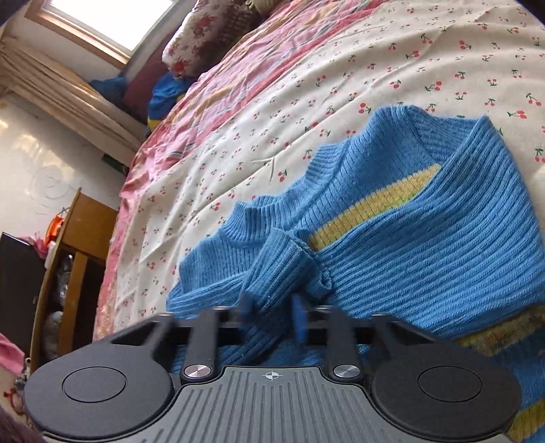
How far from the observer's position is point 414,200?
138 millimetres

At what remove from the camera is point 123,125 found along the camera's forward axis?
1.730 meters

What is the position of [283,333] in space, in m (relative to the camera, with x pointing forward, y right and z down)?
(0.139, 0.006, 0.057)

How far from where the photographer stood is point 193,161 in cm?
45.3

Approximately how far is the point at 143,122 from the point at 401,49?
2.182 meters

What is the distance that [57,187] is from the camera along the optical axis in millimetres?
1437

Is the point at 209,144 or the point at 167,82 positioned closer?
the point at 209,144

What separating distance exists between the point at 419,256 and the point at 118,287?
586 millimetres

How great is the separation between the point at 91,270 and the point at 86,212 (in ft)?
1.067

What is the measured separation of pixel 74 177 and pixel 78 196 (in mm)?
791

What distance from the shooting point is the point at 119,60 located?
1472mm

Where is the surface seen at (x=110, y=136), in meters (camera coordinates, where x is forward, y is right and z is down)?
(1.705, -1.373, -0.834)

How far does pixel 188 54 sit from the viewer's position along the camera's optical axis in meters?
1.118

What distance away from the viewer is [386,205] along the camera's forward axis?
0.519ft

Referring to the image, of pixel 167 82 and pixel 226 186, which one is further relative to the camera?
pixel 167 82

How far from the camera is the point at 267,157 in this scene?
30.0cm

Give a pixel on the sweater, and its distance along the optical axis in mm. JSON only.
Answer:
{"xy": [426, 256], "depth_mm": 122}

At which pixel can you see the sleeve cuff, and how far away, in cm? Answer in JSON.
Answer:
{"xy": [279, 259], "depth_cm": 14.5}

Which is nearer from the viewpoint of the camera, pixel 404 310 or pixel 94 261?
pixel 404 310
